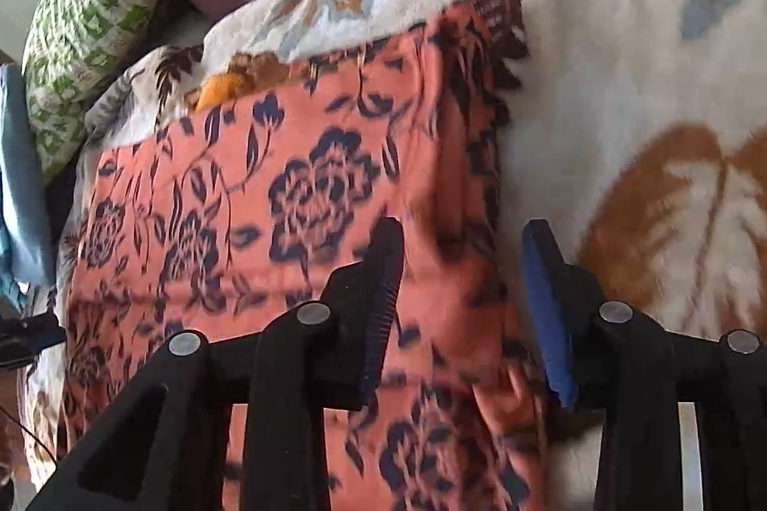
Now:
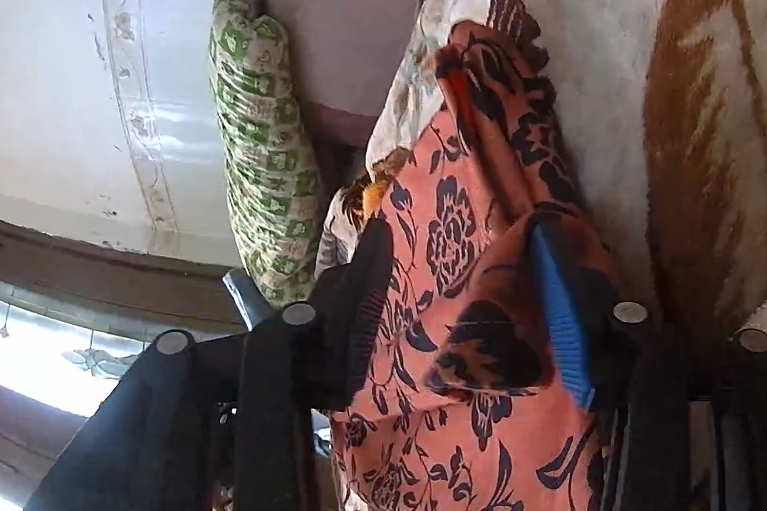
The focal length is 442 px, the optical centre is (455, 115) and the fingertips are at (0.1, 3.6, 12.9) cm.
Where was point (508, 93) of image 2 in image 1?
[475, 96]
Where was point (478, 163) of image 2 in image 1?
[436, 151]
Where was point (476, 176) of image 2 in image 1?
[428, 162]
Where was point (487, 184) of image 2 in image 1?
[432, 176]
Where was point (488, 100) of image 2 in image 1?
[464, 94]
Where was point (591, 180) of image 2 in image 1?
[515, 220]
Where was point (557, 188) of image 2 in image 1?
[490, 213]
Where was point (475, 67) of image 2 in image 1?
[465, 54]
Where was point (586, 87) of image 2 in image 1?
[551, 139]
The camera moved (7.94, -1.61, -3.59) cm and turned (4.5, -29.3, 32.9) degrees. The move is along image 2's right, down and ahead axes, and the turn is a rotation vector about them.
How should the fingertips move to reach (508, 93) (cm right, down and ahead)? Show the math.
Match in image 1: (475, 96)
Lens distortion: small
Without the rotation = (475, 96) rotated by (-4.5, 29.3, -32.9) degrees = (709, 49)
Shift in x = 709 − 508 = 201 px
Pixels from centre = 709 − 455 = 254 px
Depth = (focal length × move right − pixels from centre × move ahead) / shift = (442 × 7.94 − 254 × (-3.59)) / 201 = (3509.48 − (-911.86)) / 201 = 4421.34 / 201 = 22.0 cm
Right of the camera = (x − centre x) × depth / focal length = (508 − 455) × 22.0 / 442 = 2.6 cm
Down from the camera = (y − centre y) × depth / focal length = (93 − 115) × 22.0 / 442 = -1.1 cm
From the fingertips = (right, down, depth) − fingertips = (2.6, -1.1, 22.0) − (0.1, 3.6, 12.9) = (2.5, -4.7, 9.1) cm
Would closing now pinch that exact spot? no
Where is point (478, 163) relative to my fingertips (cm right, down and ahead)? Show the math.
Match in image 1: (436, 151)
Lens distortion: small
Without the rotation = (436, 151) rotated by (-4.5, 29.3, -32.9) degrees = (704, 127)
Shift in x = 704 − 478 = 226 px
Pixels from centre = 704 − 455 = 249 px
Depth = (focal length × move right − pixels from centre × move ahead) / shift = (442 × 7.94 − 249 × (-3.59)) / 226 = (3509.48 − (-893.91)) / 226 = 4403.39 / 226 = 19.5 cm
Right of the camera = (x − centre x) × depth / focal length = (478 − 455) × 19.5 / 442 = 1.0 cm
Down from the camera = (y − centre y) × depth / focal length = (163 − 115) × 19.5 / 442 = 2.1 cm
From the fingertips = (right, down, depth) − fingertips = (1.0, 2.1, 19.5) − (0.1, 3.6, 12.9) = (0.9, -1.5, 6.6) cm
Would closing now pinch that exact spot? no
